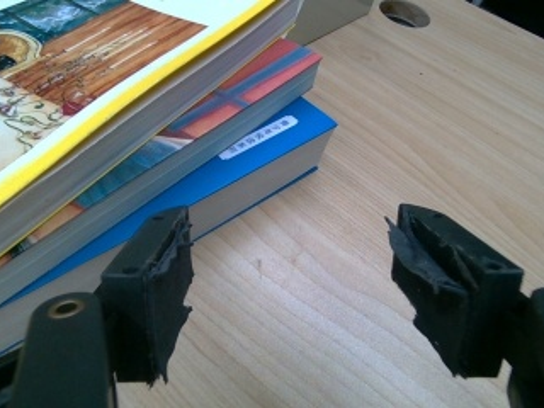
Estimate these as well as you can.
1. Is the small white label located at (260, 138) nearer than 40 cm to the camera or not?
Yes.
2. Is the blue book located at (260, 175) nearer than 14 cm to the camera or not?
No.
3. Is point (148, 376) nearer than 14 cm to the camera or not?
Yes.
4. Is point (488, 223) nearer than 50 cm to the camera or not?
Yes.
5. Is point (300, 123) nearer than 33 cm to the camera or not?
Yes.
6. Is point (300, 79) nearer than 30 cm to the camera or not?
Yes.
